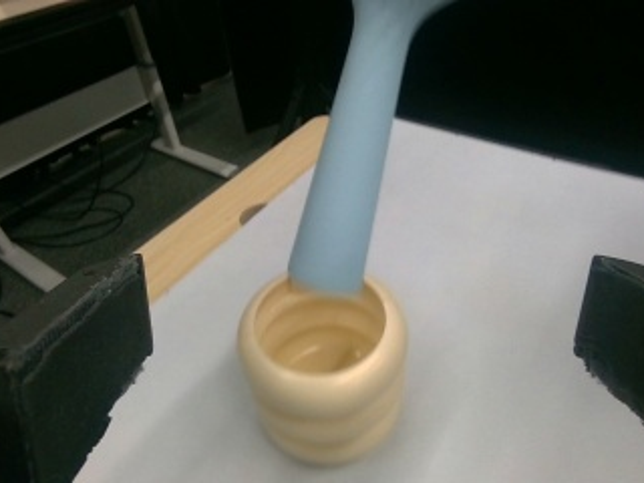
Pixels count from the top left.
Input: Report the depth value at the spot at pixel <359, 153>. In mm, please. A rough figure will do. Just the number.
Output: 171
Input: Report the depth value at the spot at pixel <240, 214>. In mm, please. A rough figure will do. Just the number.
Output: 526
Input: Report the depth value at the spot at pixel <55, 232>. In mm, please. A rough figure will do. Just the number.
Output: 1570
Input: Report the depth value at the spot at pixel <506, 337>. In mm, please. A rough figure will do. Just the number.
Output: 356
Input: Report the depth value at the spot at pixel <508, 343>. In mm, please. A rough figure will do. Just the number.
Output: 351
